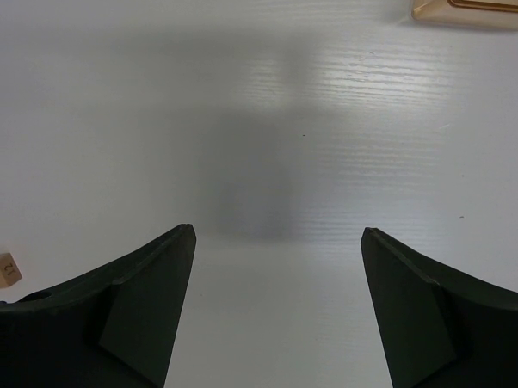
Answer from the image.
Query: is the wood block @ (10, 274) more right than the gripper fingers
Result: no
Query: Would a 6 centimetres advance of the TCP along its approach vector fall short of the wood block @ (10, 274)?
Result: no
